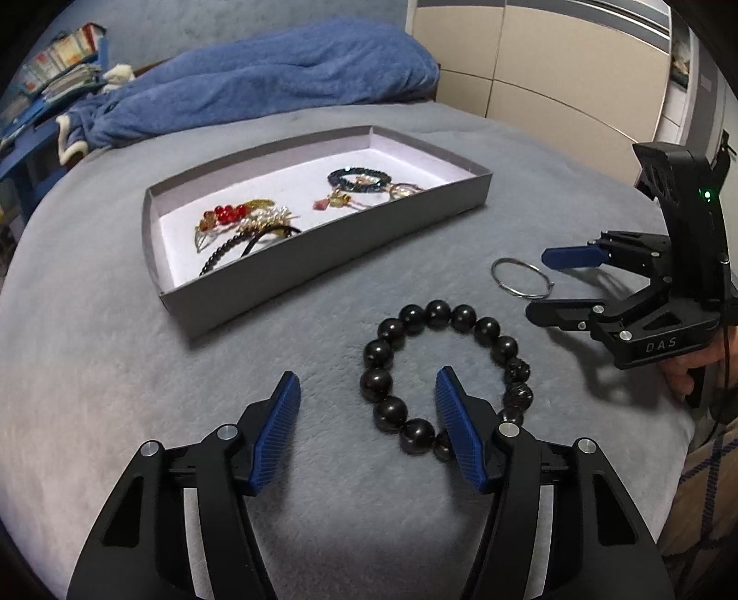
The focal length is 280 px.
The surface at [383, 446] — depth? A rough figure will do.
=> 0.11 meters
Hey, which is nearer the camera, the surface at [398, 333] or the surface at [401, 458]?
=> the surface at [401, 458]
Find the depth of the surface at [403, 434]. A rough figure will do.
=> 0.11 meters
how far away is the surface at [532, 293] from the camera in this shot
A rough figure will do.
=> 0.18 meters
Given the surface at [550, 267] and the surface at [348, 342], return the one closer to the camera.
=> the surface at [348, 342]
Estimate the real-world distance between the surface at [348, 342] and the surface at [383, 446]. A rough figure will do.
=> 0.06 meters
